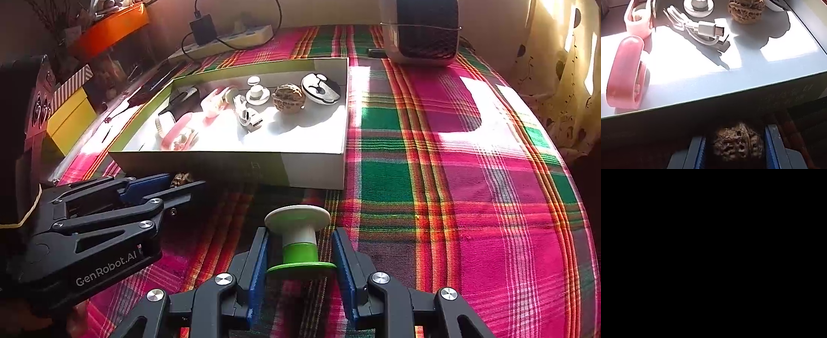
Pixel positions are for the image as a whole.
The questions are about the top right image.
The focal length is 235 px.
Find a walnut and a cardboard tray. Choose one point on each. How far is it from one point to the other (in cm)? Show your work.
Walnut: pixel (737, 145), depth ≈ 10.6 cm
Cardboard tray: pixel (674, 122), depth ≈ 11.7 cm
Gap in the image plane ≈ 3.3 cm
Depth gap = 11.7 - 10.6 = 1.1 cm
Total distance = √(gap in the image plane² + depth gap²) = √(3.3² + 1.1²) = 3.5 cm
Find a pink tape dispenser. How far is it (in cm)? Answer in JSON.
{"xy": [627, 73], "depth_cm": 12.9}
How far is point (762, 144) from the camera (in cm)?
11.3
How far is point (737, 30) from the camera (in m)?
0.20
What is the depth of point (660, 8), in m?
0.20
